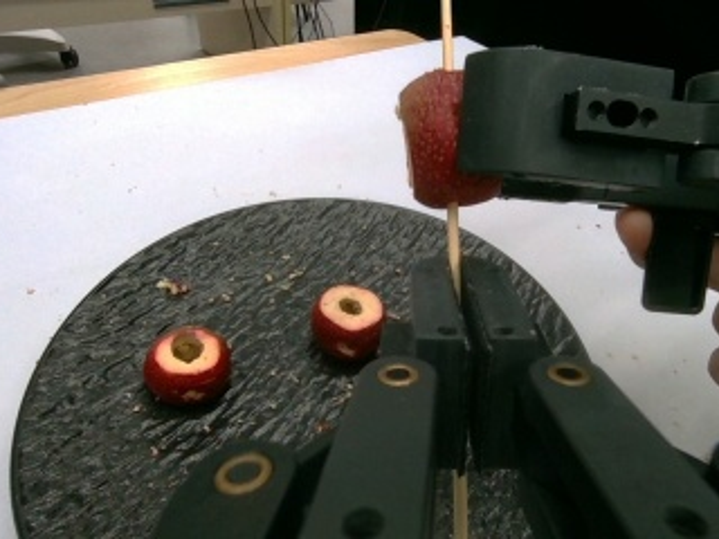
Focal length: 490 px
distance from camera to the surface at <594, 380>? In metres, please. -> about 0.07m
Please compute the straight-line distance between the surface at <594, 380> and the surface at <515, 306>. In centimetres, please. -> about 2cm
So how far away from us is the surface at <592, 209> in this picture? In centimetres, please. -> about 32cm
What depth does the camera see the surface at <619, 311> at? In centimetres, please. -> about 25cm
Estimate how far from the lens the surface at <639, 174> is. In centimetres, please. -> about 10cm
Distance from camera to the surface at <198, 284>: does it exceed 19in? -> no
